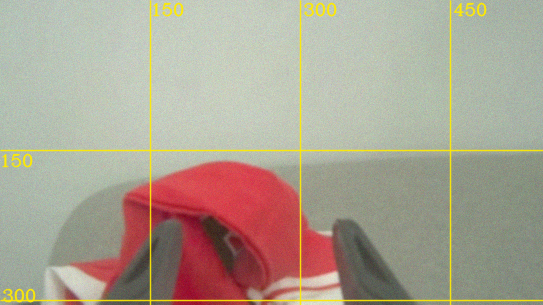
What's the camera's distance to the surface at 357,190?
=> 430 millimetres or so.
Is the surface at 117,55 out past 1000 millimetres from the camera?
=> no
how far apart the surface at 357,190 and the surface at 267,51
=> About 203 millimetres apart.
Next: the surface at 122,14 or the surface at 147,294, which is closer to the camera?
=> The surface at 147,294 is in front.
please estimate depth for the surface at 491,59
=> It's roughly 557 millimetres from the lens.
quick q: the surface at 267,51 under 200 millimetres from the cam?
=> no
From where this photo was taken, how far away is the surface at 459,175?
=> About 488 millimetres from the camera.
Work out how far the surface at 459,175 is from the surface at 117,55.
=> It comes to 440 millimetres.
